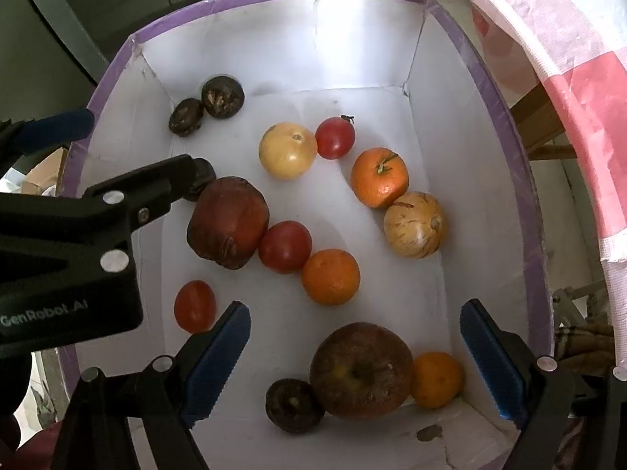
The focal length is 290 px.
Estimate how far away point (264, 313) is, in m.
0.209
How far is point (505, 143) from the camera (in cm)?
13.5
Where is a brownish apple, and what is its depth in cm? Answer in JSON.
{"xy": [362, 369], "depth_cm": 15.5}
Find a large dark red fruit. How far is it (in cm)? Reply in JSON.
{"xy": [228, 221], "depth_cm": 17.7}
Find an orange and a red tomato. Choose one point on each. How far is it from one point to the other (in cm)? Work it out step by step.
Orange: at (332, 277), depth ≈ 19.5 cm
Red tomato: at (285, 247), depth ≈ 19.4 cm
Gap in the image plane ≈ 3.8 cm
Depth gap = 19.5 − 19.4 = 0.1 cm
Distance = √(gap in the image plane² + depth gap²) = √(3.8² + 0.1²) = 3.8 cm
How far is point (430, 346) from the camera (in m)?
0.210
